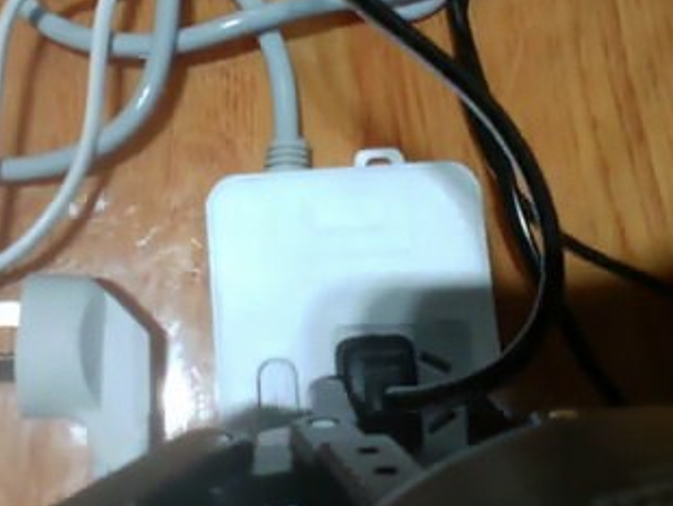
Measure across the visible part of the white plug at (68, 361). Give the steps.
True span ≈ 3.4 cm
Endpoints: (17, 402), (128, 315)
Span in pixels = √((128 - 17)² + (402 - 315)²) = 141 px
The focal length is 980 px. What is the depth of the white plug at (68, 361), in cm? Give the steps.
Depth = focal length × true span / span in pixels = 980 × 3.4 / 141 = 23.6 cm
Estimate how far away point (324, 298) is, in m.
0.22
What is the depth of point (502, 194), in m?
0.27
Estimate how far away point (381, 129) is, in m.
0.28
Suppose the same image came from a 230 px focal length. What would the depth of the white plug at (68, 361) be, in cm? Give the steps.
Depth = focal length × true span / span in pixels = 230 × 3.4 / 141 = 5.5 cm
